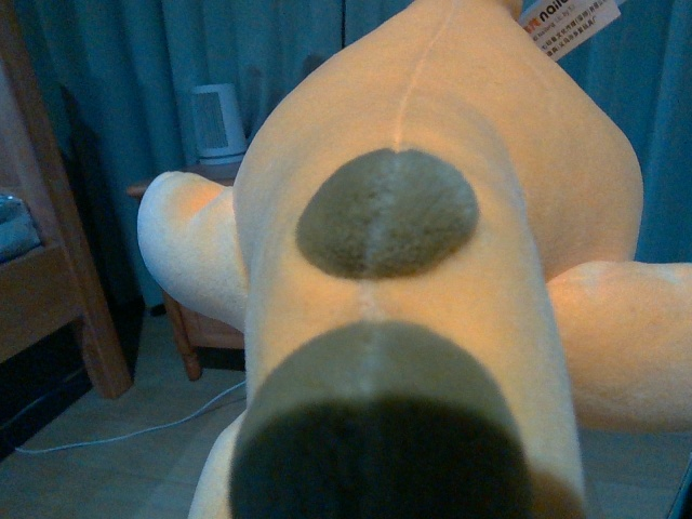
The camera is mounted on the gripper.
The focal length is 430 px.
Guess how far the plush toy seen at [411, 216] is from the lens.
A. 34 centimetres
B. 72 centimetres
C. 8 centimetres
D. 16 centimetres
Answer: C.
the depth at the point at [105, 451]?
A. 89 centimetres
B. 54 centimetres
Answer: A.
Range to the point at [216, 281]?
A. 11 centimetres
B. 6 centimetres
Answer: A.
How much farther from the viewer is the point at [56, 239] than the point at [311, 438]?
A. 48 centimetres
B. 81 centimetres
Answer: B.
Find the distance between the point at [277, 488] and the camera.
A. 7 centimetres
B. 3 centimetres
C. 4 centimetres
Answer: A.
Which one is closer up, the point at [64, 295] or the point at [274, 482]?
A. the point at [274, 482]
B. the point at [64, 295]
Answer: A.
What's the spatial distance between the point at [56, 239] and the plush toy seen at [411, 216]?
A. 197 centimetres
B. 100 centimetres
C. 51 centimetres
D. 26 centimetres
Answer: B.
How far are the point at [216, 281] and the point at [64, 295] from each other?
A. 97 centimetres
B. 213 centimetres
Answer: A.
